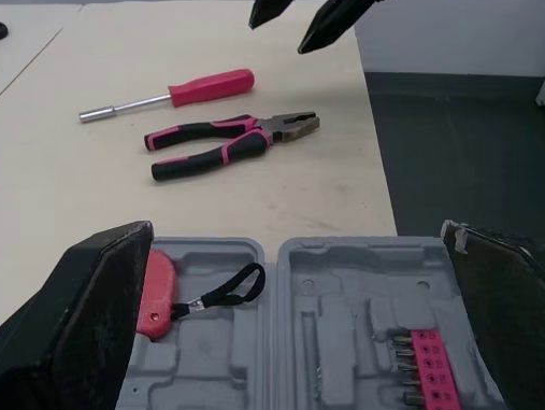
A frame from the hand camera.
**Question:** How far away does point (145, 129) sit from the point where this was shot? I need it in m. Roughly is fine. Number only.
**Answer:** 0.39

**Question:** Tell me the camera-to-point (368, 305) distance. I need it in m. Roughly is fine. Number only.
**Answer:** 0.24

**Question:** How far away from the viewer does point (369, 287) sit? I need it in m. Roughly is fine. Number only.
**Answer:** 0.26

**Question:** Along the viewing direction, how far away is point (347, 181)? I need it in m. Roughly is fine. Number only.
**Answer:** 0.34

